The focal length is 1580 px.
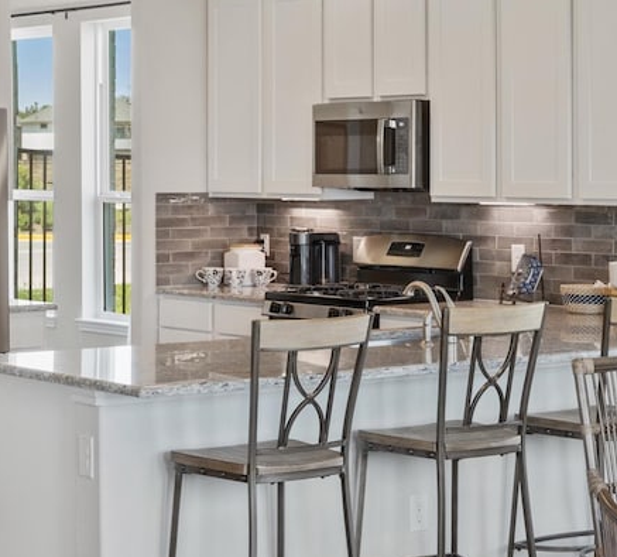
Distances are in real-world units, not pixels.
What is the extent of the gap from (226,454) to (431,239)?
3214mm

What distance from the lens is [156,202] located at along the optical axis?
308 inches

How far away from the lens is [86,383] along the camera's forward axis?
14.0 ft

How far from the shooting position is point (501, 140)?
6564 mm

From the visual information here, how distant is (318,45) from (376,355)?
9.46 feet

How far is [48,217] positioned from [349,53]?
2.67 meters

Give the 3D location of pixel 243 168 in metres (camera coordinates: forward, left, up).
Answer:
(7.75, 0.32, 0.54)

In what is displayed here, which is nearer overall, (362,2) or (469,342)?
(469,342)

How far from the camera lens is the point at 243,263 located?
7.94 meters

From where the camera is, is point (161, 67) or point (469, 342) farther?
point (161, 67)

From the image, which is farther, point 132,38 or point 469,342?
point 132,38

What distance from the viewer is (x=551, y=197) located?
6.38 meters

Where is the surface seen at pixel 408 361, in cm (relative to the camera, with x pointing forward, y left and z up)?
(469, -30, -25)

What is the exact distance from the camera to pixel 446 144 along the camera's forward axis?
6.82m

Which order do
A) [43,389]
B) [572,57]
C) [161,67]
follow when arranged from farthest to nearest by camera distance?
[161,67] > [572,57] > [43,389]

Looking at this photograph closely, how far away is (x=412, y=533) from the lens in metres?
4.98

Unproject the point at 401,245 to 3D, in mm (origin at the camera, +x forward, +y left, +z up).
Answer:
(7472, -441, 157)

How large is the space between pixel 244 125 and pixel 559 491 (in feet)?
10.0

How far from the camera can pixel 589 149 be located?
20.4ft

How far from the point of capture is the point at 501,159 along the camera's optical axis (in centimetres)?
657

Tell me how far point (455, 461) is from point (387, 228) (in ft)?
10.1

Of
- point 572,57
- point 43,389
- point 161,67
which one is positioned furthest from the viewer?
point 161,67

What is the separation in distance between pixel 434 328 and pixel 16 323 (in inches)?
92.3
